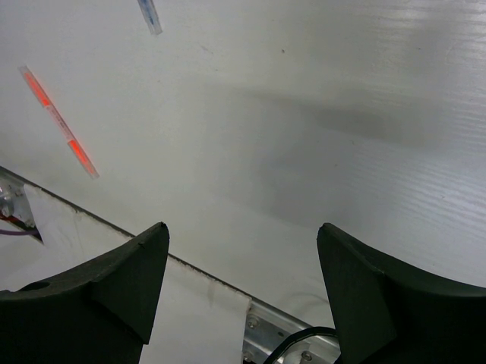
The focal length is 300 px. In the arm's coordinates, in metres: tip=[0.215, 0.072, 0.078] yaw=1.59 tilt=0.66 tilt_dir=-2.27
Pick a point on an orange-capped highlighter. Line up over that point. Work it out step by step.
Orange-capped highlighter: pixel (42, 98)
Spot straight below the gripper: (307, 167)
Error right in the picture ≈ -0.331 m
Error up in the picture ≈ 0.027 m
Picture right, in the arm's axes = (cos(yaw), sin(yaw)) = (cos(1.59), sin(1.59)) = (-0.019, 1.000)
Picture up, in the arm's axes = (-sin(yaw), cos(yaw)) = (-1.000, -0.019)
Move = error right × picture right + error up × picture up = -0.331 × (-0.019, 1.000) + 0.027 × (-1.000, -0.019) = (-0.021, -0.332) m
New position = tip + move = (0.215, 0.072) + (-0.021, -0.332) = (0.194, -0.260) m
Distance to move = √((-0.021)² + (-0.332)²) = 0.333 m
Already lined up (within 0.02 m)? 0.333 ≥ 0.02, so no
